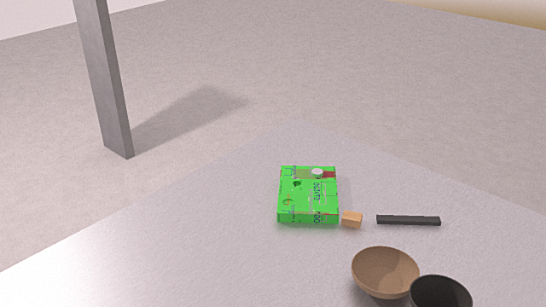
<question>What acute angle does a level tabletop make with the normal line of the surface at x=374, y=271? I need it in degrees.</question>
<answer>88</answer>
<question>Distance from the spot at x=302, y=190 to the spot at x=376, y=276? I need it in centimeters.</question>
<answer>28</answer>
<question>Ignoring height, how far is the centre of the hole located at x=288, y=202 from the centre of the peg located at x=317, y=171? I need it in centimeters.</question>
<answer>13</answer>
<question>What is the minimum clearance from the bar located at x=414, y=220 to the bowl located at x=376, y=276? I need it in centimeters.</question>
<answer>11</answer>
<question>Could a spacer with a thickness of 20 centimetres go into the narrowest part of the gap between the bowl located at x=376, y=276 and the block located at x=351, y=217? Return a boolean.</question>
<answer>False</answer>
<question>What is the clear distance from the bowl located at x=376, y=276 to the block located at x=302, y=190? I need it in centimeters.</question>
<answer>12</answer>
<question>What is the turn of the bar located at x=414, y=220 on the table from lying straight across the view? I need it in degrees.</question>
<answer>4</answer>
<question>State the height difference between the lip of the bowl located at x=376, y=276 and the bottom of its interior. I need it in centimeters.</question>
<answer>3</answer>
